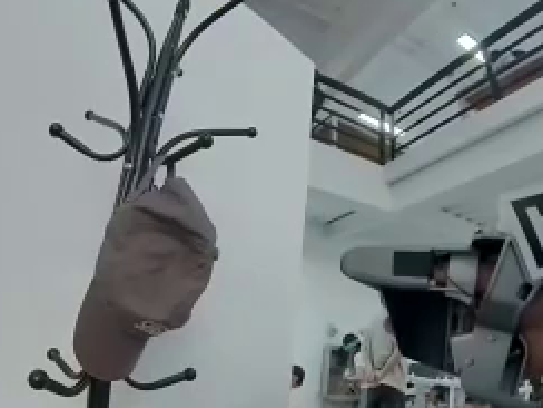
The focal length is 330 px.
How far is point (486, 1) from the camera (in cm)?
365.3
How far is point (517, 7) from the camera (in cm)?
350.0
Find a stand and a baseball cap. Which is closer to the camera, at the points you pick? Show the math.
Stand: at (141, 152), depth ≈ 49.0 cm
Baseball cap: at (159, 239), depth ≈ 39.2 cm
Comparison: 39.2 < 49.0
Closer to the camera: baseball cap
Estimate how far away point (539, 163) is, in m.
2.082
